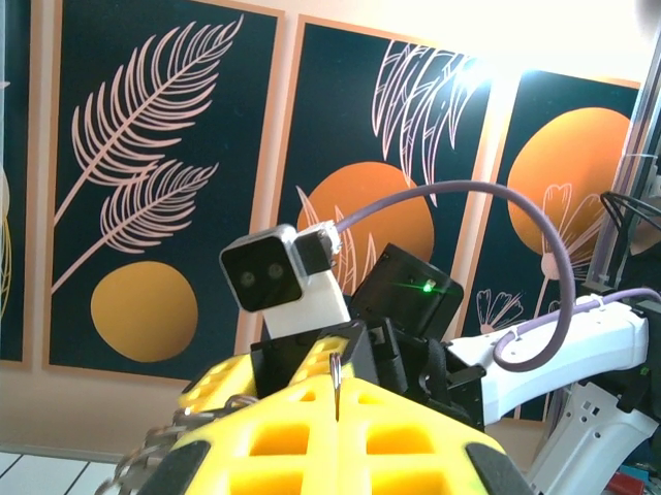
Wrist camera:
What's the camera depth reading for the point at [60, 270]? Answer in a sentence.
The z-distance from the camera to the point at [60, 270] is 66.4 centimeters.
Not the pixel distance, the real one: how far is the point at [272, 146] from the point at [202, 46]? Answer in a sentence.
The vector from the point at [272, 146] to the point at [202, 46] has a length of 17.8 centimeters.
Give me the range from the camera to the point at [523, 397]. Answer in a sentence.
The picture puts the point at [523, 397] at a depth of 34.1 centimeters.
